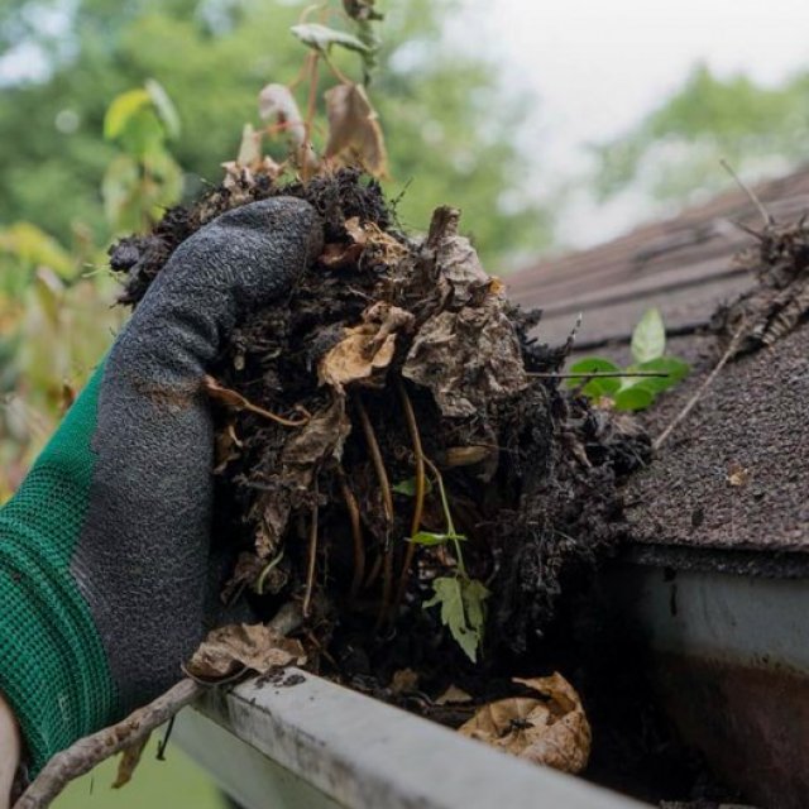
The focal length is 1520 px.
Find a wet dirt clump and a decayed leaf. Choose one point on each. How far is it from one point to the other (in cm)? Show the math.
Wet dirt clump: pixel (403, 454), depth ~ 55.0 cm
Decayed leaf: pixel (298, 473), depth ~ 53.3 cm
Difference in the image plane ~ 3.7 cm
Depth difference = 55.0 - 53.3 = 1.7 cm
Distance = sqrt(difference in the image plane**2 + depth difference**2) = sqrt(3.7**2 + 1.7**2) = 4.1 cm
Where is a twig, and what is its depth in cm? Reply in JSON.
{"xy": [420, 491], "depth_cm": 54.4}
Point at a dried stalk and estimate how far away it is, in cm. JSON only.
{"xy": [125, 731], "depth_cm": 51.0}
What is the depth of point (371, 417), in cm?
55.5
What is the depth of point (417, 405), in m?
0.56
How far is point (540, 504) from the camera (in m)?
0.55
